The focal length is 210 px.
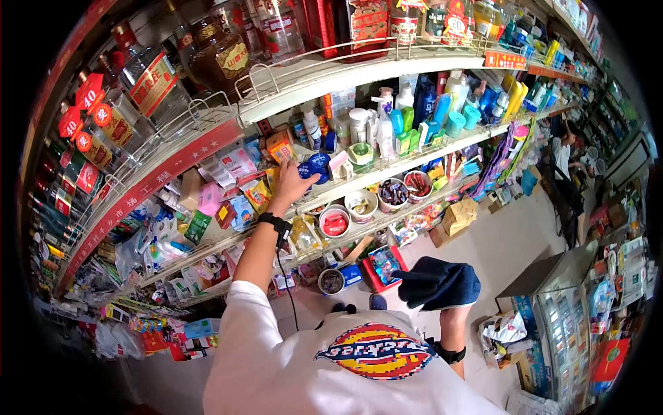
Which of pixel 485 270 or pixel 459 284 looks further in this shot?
pixel 485 270

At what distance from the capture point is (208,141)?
287 millimetres

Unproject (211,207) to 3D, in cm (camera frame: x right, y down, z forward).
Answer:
(-44.4, -1.8, 63.3)

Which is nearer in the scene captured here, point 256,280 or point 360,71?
point 360,71

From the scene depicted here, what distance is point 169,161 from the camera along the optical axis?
0.906 feet

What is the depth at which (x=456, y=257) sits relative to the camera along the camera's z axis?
1586 millimetres

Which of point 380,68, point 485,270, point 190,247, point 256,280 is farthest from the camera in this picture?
point 485,270

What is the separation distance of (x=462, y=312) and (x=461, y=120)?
67.9 centimetres

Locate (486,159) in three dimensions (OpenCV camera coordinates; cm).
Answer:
(95.8, -34.8, 111.9)

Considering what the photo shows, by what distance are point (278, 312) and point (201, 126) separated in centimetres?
138.4

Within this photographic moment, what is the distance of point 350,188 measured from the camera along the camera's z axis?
0.695 metres

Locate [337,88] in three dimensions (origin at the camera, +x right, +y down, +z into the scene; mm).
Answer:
(-4, -213, 322)

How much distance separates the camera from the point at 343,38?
26.8cm

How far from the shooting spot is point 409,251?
160.1 cm

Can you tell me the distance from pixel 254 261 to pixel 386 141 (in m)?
0.483

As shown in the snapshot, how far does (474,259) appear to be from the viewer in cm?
154.4

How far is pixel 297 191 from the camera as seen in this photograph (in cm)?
53.3

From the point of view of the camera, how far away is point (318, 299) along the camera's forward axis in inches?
58.29

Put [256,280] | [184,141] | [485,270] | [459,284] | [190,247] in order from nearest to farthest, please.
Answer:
[184,141]
[459,284]
[256,280]
[190,247]
[485,270]

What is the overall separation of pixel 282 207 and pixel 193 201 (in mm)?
375

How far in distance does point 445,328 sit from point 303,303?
1.156 m

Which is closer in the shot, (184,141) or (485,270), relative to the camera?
(184,141)

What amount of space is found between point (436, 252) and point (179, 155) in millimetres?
1743
